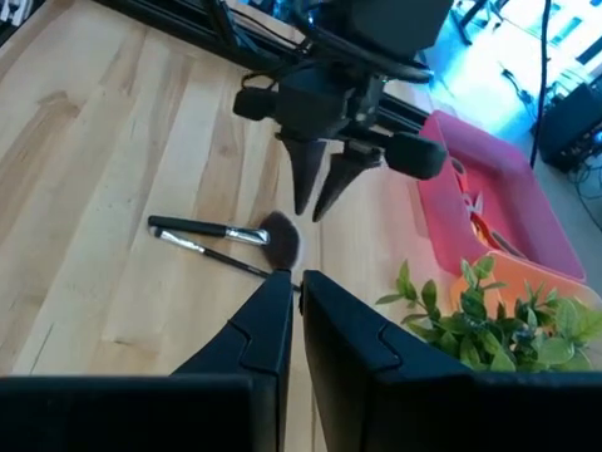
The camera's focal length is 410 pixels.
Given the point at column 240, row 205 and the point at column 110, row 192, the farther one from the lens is the point at column 240, row 205.
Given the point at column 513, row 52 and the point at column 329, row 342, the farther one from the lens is the point at column 513, row 52.
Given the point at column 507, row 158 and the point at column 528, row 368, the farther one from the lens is the point at column 507, row 158.
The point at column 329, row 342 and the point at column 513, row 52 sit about 510 cm from each other.
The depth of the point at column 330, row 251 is 45 cm.
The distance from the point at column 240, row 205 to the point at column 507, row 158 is 50 cm.
